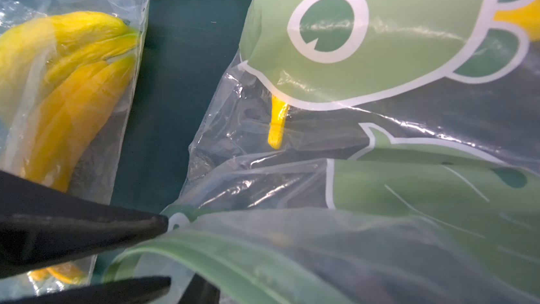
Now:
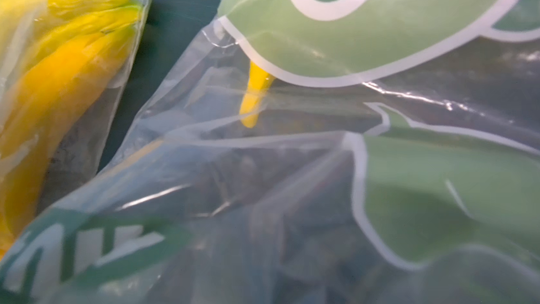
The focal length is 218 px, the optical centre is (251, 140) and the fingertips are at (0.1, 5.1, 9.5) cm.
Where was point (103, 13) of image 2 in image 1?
[104, 42]
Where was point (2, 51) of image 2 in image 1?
[17, 89]
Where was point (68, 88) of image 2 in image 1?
[80, 116]
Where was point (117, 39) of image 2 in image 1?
[120, 68]
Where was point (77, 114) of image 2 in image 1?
[89, 141]
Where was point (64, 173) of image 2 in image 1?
[85, 195]
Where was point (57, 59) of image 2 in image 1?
[66, 90]
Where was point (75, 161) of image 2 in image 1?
[93, 185]
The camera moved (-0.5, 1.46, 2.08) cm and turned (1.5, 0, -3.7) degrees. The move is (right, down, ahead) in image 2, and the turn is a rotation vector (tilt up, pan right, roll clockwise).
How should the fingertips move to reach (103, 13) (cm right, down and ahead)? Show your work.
In image 1: (104, 42)
Lens distortion: small, but non-square pixels can throw off triangulation
Estimated depth ≈ 18.8 cm
Right of the camera ≈ -12.8 cm
Down from the camera ≈ -10.2 cm
Offset = (right, down, depth) - fingertips = (-12.8, -10.2, 18.8) - (0.1, 5.1, 9.5) = (-12.9, -15.3, 9.3) cm
If I closed now, would that point be between the fingertips? no
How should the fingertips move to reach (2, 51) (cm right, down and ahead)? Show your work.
In image 1: (17, 89)
Lens distortion: small
Without the rotation = (17, 89) rotated by (-1.5, 0, 3.7) degrees = (22, 80)
Parallax in y = 80 - 51 = 29 px
Pixels from centre = 80 - 140 = -60 px
Depth = (focal length * move down - pixels from centre * move ahead) / parallax = (218 * 1.46 - (-60) * 2.08) / 29 = (318.28 - (-124.8)) / 29 = 443.08 / 29 = 15.3 cm
Right of the camera ≈ -17.6 cm
Down from the camera ≈ -5.8 cm
Offset = (right, down, depth) - fingertips = (-17.6, -5.8, 15.3) - (0.1, 5.1, 9.5) = (-17.7, -10.9, 5.8) cm
If I closed now, would that point be between the fingertips? no
